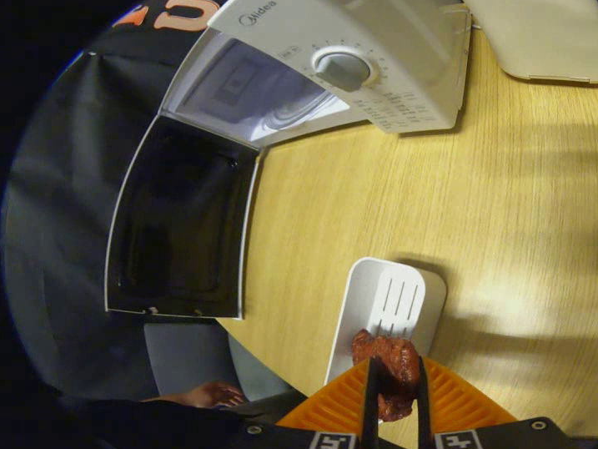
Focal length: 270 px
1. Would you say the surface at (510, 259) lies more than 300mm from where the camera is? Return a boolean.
False
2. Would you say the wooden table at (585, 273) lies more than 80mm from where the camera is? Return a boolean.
True
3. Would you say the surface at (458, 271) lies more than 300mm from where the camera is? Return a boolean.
False
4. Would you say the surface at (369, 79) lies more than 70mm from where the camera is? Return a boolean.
True
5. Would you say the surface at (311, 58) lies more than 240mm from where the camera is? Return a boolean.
False
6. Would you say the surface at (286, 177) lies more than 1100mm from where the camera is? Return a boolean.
False
